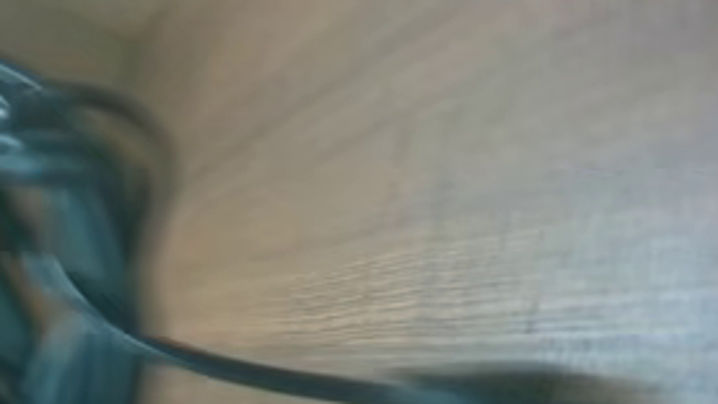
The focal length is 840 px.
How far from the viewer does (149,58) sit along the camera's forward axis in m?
0.88

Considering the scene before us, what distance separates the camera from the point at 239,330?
48.2 centimetres

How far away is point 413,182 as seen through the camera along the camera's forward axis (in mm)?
380

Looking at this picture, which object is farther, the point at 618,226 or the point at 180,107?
the point at 180,107

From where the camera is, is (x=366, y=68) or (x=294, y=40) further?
(x=294, y=40)

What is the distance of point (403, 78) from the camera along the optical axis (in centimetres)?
41.9

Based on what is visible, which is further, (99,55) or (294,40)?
(99,55)

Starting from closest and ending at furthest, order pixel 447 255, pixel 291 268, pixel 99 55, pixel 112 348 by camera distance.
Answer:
pixel 112 348 → pixel 447 255 → pixel 291 268 → pixel 99 55

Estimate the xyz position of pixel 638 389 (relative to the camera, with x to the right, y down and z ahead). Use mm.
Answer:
(77, 53, 249)

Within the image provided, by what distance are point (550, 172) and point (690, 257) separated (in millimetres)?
69

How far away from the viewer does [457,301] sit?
32.8 cm

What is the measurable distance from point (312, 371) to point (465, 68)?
152 millimetres

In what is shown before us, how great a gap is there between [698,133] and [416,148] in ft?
0.47

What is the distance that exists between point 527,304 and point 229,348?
0.23 metres

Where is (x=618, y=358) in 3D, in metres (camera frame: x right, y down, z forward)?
(0.074, 0.046, 0.258)

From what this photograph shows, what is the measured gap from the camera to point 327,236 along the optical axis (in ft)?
1.41

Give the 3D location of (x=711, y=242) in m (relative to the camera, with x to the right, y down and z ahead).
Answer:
(0.093, 0.012, 0.248)

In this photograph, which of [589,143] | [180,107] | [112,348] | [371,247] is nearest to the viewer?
[112,348]

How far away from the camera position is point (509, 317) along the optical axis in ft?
0.99

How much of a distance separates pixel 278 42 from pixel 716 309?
389 millimetres

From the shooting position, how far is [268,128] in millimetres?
544

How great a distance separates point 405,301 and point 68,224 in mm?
187

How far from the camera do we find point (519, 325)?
296 mm
